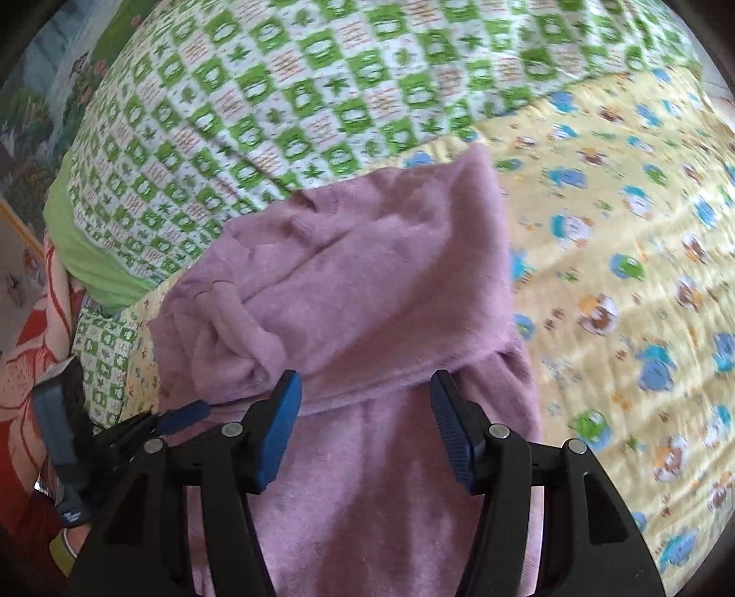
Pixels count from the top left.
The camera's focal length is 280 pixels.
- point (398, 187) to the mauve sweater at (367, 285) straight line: 0.105 meters
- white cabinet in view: 0
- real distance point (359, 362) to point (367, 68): 0.297 meters
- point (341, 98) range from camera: 0.253 meters
